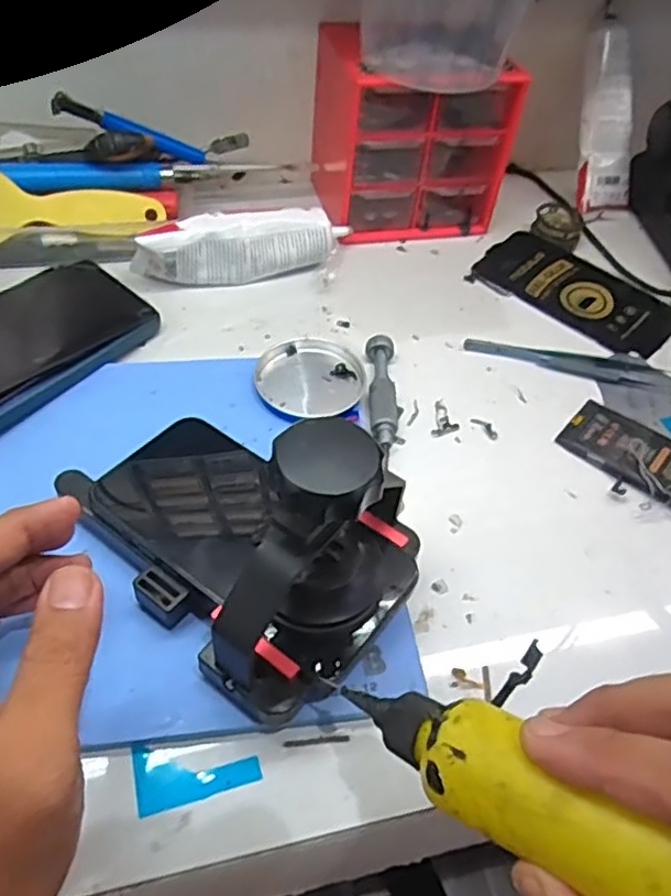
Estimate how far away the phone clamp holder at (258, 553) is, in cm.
29.2
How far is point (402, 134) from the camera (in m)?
0.466
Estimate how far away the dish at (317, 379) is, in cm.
40.7
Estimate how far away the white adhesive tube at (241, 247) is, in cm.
47.3
